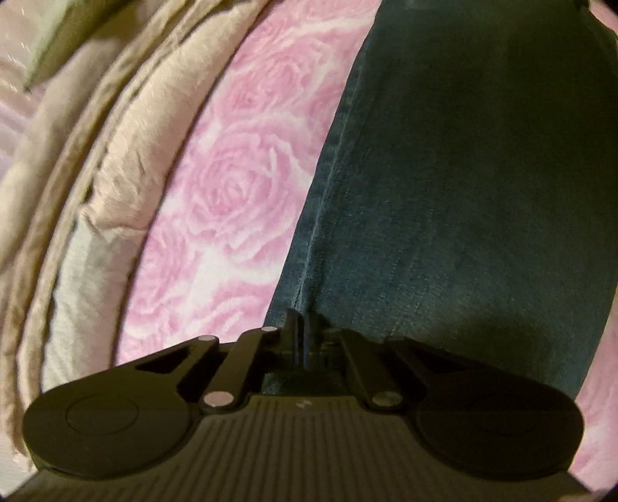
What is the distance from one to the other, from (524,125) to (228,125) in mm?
249

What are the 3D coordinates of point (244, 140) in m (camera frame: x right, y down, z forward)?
(-0.057, -0.092, 0.235)

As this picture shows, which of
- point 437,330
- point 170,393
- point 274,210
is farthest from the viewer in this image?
point 274,210

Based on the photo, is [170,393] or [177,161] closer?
[170,393]

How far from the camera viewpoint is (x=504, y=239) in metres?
0.120

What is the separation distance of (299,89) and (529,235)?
0.213 meters

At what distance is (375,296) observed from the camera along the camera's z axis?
0.144m

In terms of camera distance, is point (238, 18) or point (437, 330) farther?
point (238, 18)

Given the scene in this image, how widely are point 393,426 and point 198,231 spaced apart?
217mm

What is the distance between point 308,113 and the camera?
8.35 inches

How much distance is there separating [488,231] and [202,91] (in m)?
0.296

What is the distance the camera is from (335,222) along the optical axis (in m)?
0.164

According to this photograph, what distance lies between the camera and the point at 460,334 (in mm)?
118

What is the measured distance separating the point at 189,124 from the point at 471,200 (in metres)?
0.271

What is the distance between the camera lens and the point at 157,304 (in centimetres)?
22.9

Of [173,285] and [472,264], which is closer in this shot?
[472,264]

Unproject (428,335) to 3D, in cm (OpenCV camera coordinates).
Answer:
(5.8, 4.4, 12.5)

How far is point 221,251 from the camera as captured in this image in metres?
0.210

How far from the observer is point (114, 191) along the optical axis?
20.2 cm

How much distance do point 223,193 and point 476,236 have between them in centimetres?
18.9

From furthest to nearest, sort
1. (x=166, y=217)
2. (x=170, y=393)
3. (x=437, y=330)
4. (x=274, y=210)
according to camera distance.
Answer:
(x=166, y=217) > (x=274, y=210) > (x=437, y=330) > (x=170, y=393)

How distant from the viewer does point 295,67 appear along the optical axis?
241 mm

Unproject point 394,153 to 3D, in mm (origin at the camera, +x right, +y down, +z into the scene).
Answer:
(51, -55, 159)
